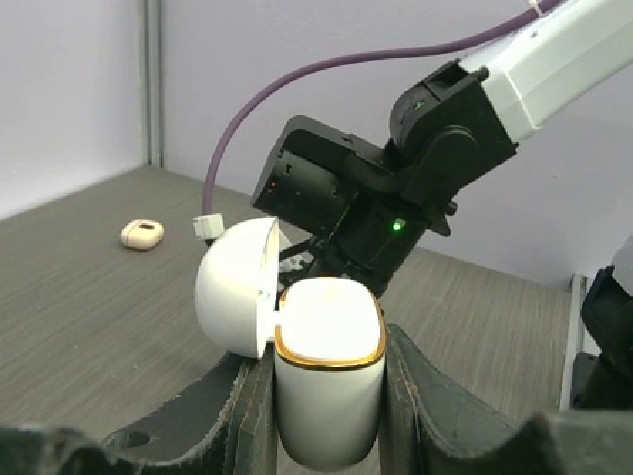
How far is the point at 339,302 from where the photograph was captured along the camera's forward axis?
4.70 inches

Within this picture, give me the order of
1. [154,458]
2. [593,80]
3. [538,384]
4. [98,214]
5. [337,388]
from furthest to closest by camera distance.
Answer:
[98,214]
[538,384]
[593,80]
[337,388]
[154,458]

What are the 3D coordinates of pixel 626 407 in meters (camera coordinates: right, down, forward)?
(0.267, 0.146, 0.459)

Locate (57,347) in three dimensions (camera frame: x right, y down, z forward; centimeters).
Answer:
(-24.1, 10.3, 52.5)

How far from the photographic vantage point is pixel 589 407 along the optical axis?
0.489 metres

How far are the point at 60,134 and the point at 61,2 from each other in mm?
177

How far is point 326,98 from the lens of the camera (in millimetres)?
835

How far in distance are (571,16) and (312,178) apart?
18.2cm

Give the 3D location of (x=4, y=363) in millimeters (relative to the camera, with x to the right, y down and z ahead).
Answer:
(-276, 112, 498)

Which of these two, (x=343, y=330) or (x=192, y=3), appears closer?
(x=343, y=330)

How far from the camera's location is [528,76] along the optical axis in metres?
0.336

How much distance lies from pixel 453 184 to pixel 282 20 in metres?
0.572

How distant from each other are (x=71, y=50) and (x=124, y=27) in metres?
0.108

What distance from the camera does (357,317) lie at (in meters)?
0.114

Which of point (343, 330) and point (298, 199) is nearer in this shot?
point (343, 330)

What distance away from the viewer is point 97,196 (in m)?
0.834

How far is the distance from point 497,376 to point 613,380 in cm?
11.9

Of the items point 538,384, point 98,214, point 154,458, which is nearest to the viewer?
point 154,458

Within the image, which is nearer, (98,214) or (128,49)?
(98,214)

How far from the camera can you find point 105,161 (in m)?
0.918

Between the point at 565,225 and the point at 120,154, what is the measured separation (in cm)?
70.3

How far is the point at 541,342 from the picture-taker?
0.619 m

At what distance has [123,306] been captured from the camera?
0.594 m
